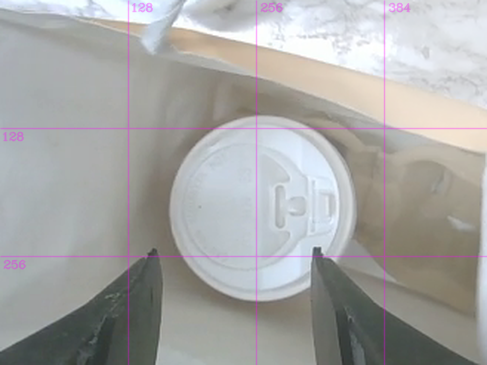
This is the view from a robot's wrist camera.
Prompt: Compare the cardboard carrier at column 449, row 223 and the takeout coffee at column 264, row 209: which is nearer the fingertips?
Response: The takeout coffee.

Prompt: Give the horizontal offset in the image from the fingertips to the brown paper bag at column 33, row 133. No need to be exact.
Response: Left: 3in.

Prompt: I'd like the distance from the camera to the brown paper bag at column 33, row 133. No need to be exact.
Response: Around 8in.

